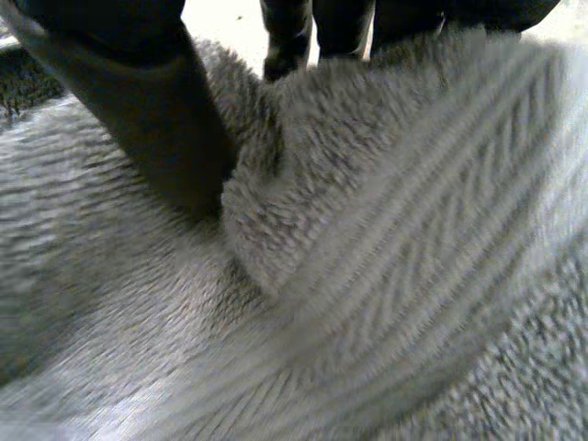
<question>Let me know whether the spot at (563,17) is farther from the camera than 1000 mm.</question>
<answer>no</answer>
